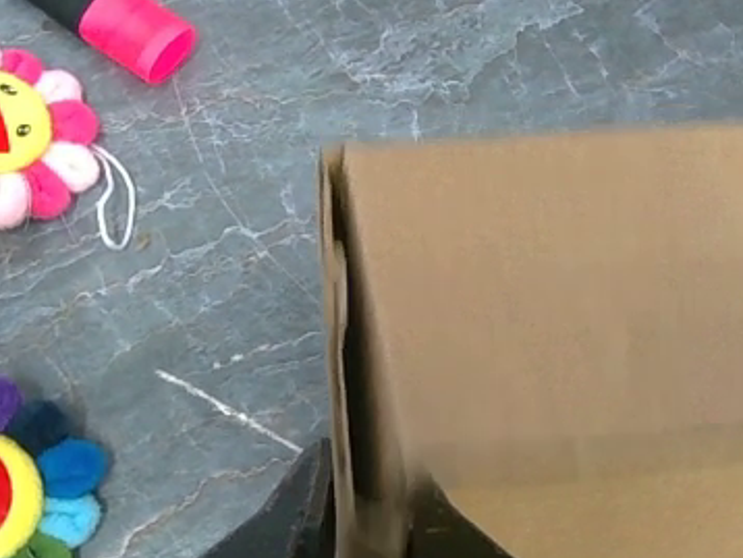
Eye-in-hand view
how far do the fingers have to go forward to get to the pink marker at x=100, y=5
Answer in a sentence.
Along the gripper's pointing direction, the pink marker at x=100, y=5 lies ahead of the fingertips by 196 mm.
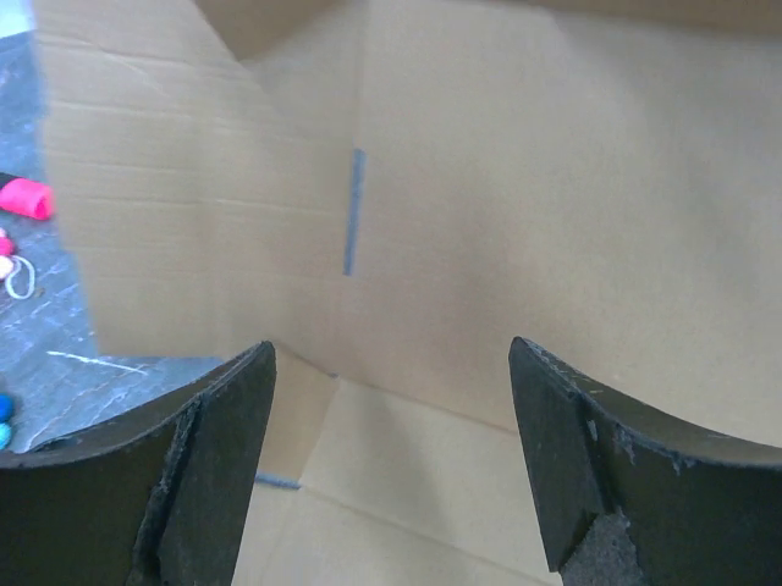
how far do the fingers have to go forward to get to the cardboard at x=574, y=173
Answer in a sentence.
Along the gripper's pointing direction, the cardboard at x=574, y=173 lies ahead of the fingertips by 71 mm.
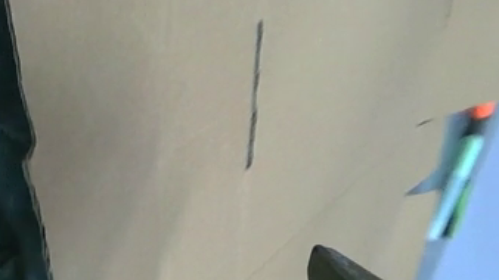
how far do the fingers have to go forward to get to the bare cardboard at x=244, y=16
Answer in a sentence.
Along the gripper's pointing direction, the bare cardboard at x=244, y=16 lies ahead of the fingertips by 88 mm.
